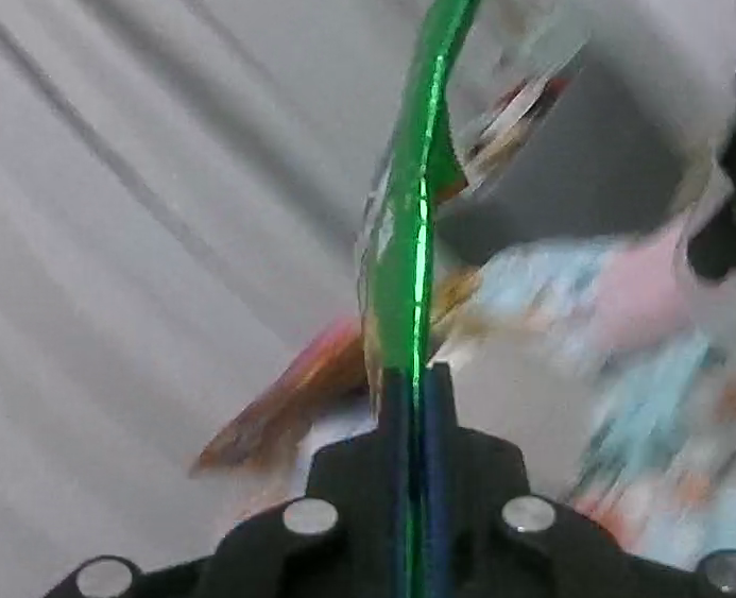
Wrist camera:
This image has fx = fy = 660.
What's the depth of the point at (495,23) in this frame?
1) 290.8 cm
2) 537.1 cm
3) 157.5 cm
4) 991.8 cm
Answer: 3)
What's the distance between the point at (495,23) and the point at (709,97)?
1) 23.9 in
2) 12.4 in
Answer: 1)
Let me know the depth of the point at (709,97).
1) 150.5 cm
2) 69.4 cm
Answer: 1)
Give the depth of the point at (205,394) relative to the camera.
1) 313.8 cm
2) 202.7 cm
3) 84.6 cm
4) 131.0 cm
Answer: 4)
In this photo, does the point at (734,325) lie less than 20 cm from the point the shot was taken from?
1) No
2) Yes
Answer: 1)
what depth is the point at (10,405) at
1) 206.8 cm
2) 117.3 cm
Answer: 2)
